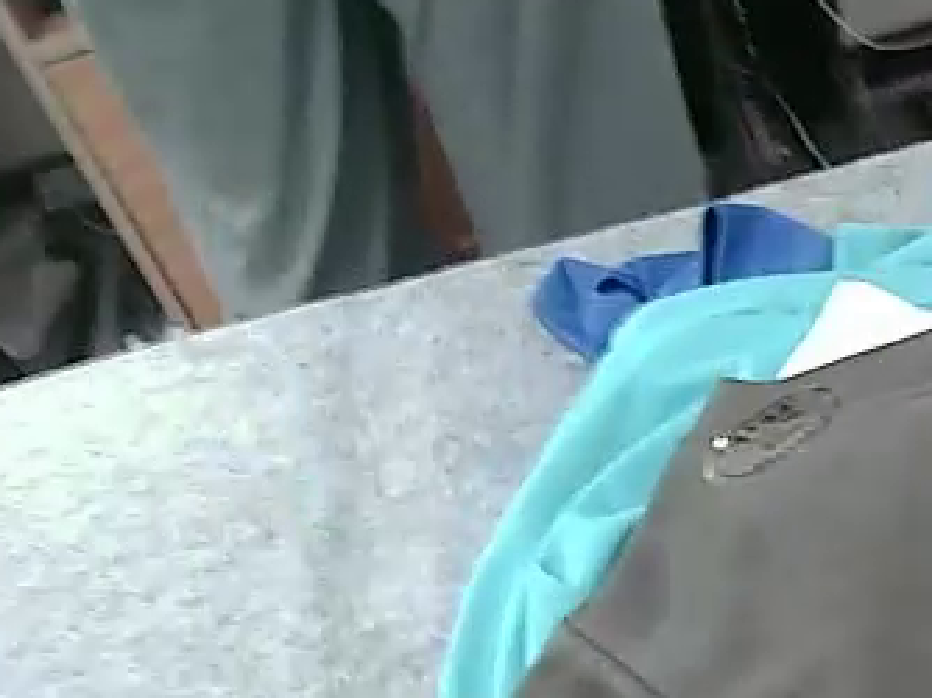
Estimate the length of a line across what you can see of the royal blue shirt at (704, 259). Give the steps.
Real size ~ 9.7 cm
Edges: (540, 322), (801, 223)
Size in the image = sqrt((801 - 540)**2 + (322 - 223)**2) = 279 px
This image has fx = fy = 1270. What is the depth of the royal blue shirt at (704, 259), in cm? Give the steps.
Distance from the camera = focal length * real size / size in the image = 1270 * 9.7 / 279 = 44.2 cm
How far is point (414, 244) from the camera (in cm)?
103.7
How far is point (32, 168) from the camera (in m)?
2.082
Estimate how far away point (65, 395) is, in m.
0.493
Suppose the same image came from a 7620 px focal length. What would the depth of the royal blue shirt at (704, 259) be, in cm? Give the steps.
Distance from the camera = focal length * real size / size in the image = 7620 * 9.7 / 279 = 264.9 cm
